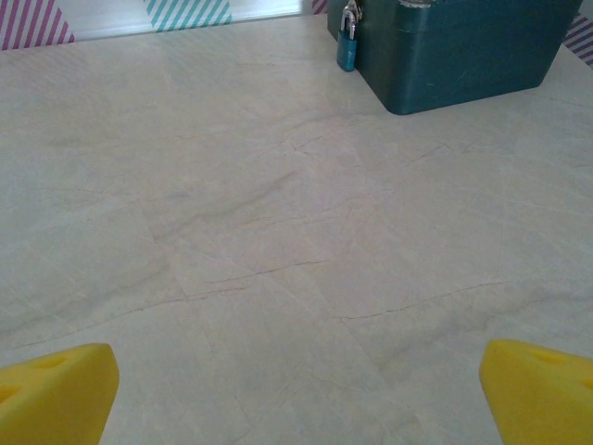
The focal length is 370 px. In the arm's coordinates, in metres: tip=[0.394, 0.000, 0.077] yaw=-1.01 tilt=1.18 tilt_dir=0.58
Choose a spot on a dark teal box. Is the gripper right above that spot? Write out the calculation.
Dark teal box: pixel (463, 47)
Where the gripper would land: (309, 424)
Gap right in the picture: about 0.110 m
Gap up in the picture: about 0.207 m
Picture right, in the arm's axes = (cos(yaw), sin(yaw)) = (cos(-1.01), sin(-1.01)) = (0.532, -0.847)
Picture up, in the arm's axes = (-sin(yaw), cos(yaw)) = (0.847, 0.532)
Move = gap right * picture right + gap up * picture up = 0.110 * (0.532, -0.847) + 0.207 * (0.847, 0.532) = (0.234, 0.017) m
Target = tip + move = (0.394, 0.000) + (0.234, 0.017) = (0.628, 0.017) m
Distance to move = sqrt(0.234^2 + 0.017^2) = 0.235 m
Lined up (within 0.02 m)? 0.235 >= 0.02, so no
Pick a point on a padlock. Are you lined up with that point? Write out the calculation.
Padlock: pixel (347, 42)
Where the gripper would land: (309, 424)
Gap right in the picture: about 0.042 m
Gap up in the picture: about 0.269 m
Picture right, in the arm's axes = (cos(yaw), sin(yaw)) = (cos(-1.01), sin(-1.01)) = (0.532, -0.847)
Picture up, in the arm's axes = (-sin(yaw), cos(yaw)) = (0.847, 0.532)
Move = gap right * picture right + gap up * picture up = 0.042 * (0.532, -0.847) + 0.269 * (0.847, 0.532) = (0.250, 0.108) m
Target = tip + move = (0.394, 0.000) + (0.250, 0.108) = (0.644, 0.108) m
Distance to move = sqrt(0.250^2 + 0.108^2) = 0.272 m
Lined up (within 0.02 m)? 0.272 >= 0.02, so no
